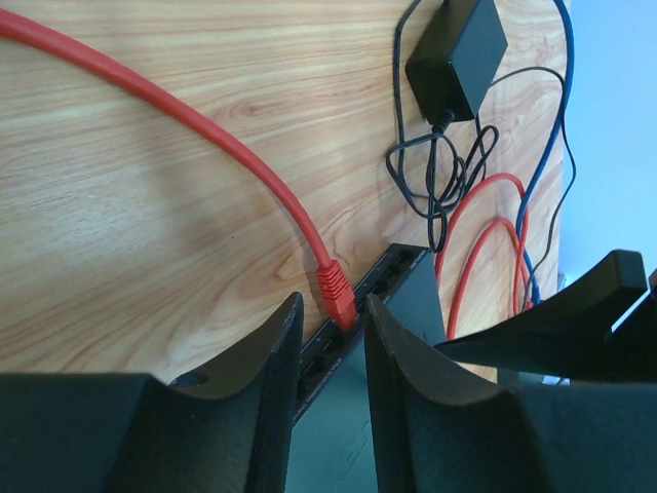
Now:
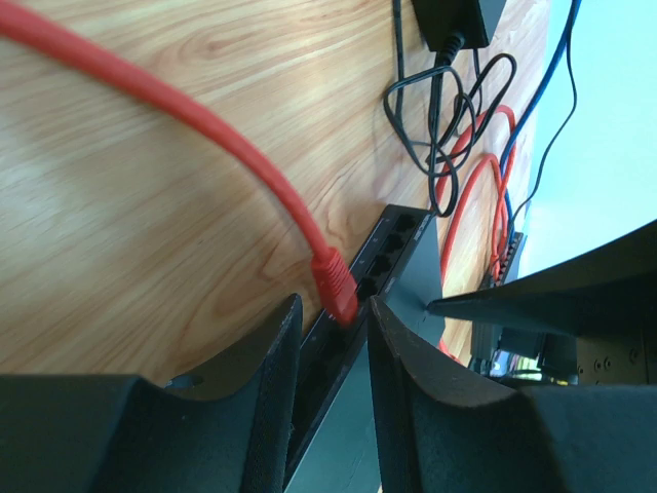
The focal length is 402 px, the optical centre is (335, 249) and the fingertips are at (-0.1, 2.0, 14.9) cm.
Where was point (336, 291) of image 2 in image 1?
[336, 295]
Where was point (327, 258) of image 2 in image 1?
[329, 266]
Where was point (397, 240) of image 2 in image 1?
[396, 269]
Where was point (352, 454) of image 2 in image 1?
[347, 451]
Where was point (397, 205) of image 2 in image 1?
[400, 244]
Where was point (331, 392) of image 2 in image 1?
[326, 377]
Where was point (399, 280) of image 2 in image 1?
[395, 299]
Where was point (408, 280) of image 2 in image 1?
[404, 304]
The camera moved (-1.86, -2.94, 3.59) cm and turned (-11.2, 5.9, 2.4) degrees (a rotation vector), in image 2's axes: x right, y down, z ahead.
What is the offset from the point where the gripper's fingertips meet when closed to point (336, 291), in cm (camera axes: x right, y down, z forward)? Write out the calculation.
Match in image 1: (336, 295)
Lens distortion: small
Corrected for the turn = (336, 295) rotated by (11.2, -5.9, -2.4) degrees = (295, 217)
Shift in y = 217 - 291 = -74 px
Pixels from centre = 217 - 249 = -32 px
Depth = (focal length · move down - pixels from centre · move ahead) / shift = (402 · (-2.94) - (-32) · 3.59) / (-74) = (-1181.88 - (-114.88)) / (-74) = -1067 / (-74) = 14.4 cm
Right of the camera = (x - centre x) · depth / focal length = (336 - 335) · 14.4 / 402 = 0.0 cm
Down from the camera = (y - centre y) · depth / focal length = (291 - 249) · 14.4 / 402 = 1.5 cm
From the fingertips = (right, down, depth) - fingertips = (0.0, 1.5, 14.4) - (-0.1, 2.0, 14.9) = (0.1, -0.5, -0.5) cm
Between the fingers? yes
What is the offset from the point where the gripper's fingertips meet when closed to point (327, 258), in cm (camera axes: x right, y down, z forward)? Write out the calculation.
Match in image 1: (329, 266)
Lens distortion: small
Corrected for the turn = (329, 266) rotated by (11.2, -5.9, -2.4) degrees = (286, 188)
Shift in y = 188 - 258 = -70 px
Pixels from centre = 188 - 249 = -61 px
Depth = (focal length · move down - pixels from centre · move ahead) / shift = (402 · (-2.94) - (-61) · 3.59) / (-70) = (-1181.88 - (-218.99)) / (-70) = -962.89 / (-70) = 13.8 cm
Right of the camera = (x - centre x) · depth / focal length = (327 - 335) · 13.8 / 402 = -0.3 cm
Down from the camera = (y - centre y) · depth / focal length = (258 - 249) · 13.8 / 402 = 0.3 cm
From the fingertips = (right, down, depth) - fingertips = (-0.3, 0.3, 13.8) - (-0.1, 2.0, 14.9) = (-0.2, -1.7, -1.1) cm
Between the fingers? no
